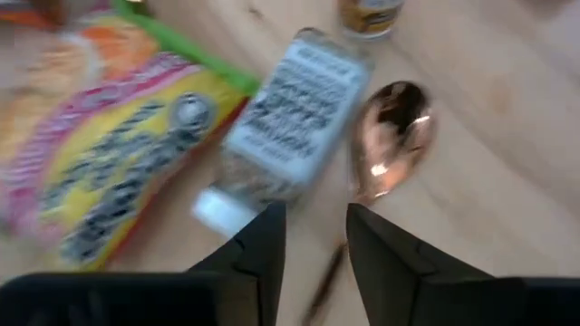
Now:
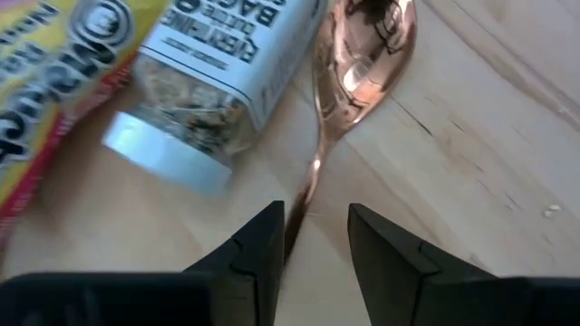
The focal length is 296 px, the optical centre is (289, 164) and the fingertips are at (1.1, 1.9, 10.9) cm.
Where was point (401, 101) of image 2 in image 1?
[422, 180]
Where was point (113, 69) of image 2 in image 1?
[195, 146]
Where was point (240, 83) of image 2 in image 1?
[299, 171]
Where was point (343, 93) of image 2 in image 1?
[374, 175]
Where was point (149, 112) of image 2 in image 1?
[227, 188]
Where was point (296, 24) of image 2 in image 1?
[343, 128]
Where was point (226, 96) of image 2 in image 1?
[288, 180]
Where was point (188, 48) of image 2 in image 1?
[259, 144]
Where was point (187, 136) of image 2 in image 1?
[256, 206]
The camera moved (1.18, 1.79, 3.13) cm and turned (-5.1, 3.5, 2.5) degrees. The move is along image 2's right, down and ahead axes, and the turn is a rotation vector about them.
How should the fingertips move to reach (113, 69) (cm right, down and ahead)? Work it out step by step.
Same point in image 1: (195, 146)
Lens distortion: small
With the camera's turn undone = (195, 146) rotated by (5.1, -3.5, -2.5) degrees = (172, 123)
Shift in x = 172 - 113 = 59 px
Pixels from centre = 172 - 289 = -117 px
Depth = (focal length * move right - pixels from centre * move ahead) / shift = (296 * 1.18 - (-117) * 3.13) / 59 = (349.28 - (-366.21)) / 59 = 715.49 / 59 = 12.1 cm
Right of the camera = (x - centre x) * depth / focal length = (113 - 289) * 12.1 / 296 = -7.2 cm
Down from the camera = (y - centre y) * depth / focal length = (69 - 164) * 12.1 / 296 = -3.9 cm
Offset = (right, down, depth) - fingertips = (-7.2, -3.9, 12.1) - (1.1, 1.9, 10.9) = (-8.3, -5.8, 1.2) cm
Between the fingers? no
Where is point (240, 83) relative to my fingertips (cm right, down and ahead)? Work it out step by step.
Same point in image 1: (299, 171)
Lens distortion: small
With the camera's turn undone = (299, 171) rotated by (5.1, -3.5, -2.5) degrees = (281, 145)
Shift in y = 145 - 83 = 62 px
Pixels from centre = 145 - 164 = -19 px
Depth = (focal length * move down - pixels from centre * move ahead) / shift = (296 * 1.79 - (-19) * 3.13) / 62 = (529.84 - (-59.47)) / 62 = 589.31 / 62 = 9.5 cm
Right of the camera = (x - centre x) * depth / focal length = (240 - 289) * 9.5 / 296 = -1.6 cm
Down from the camera = (y - centre y) * depth / focal length = (83 - 164) * 9.5 / 296 = -2.6 cm
Offset = (right, down, depth) - fingertips = (-1.6, -2.6, 9.5) - (1.1, 1.9, 10.9) = (-2.7, -4.5, -1.4) cm
Between the fingers? no
